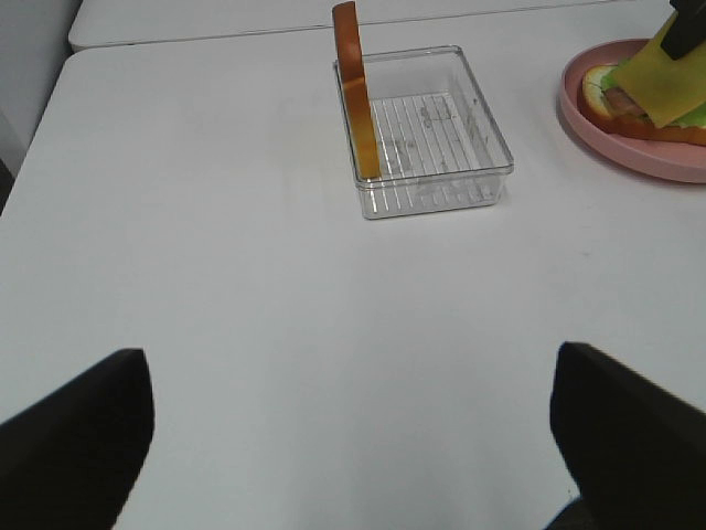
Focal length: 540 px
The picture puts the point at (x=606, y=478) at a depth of 10.0 cm.
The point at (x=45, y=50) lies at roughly 64.4 cm from the camera.
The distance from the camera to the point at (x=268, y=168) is 53.3 cm.
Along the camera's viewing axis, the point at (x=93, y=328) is 42.0 cm out.
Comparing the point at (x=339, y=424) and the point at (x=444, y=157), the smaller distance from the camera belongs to the point at (x=339, y=424).
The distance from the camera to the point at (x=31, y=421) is 8.6 cm.
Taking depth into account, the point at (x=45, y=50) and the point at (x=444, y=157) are 48.3 cm apart.
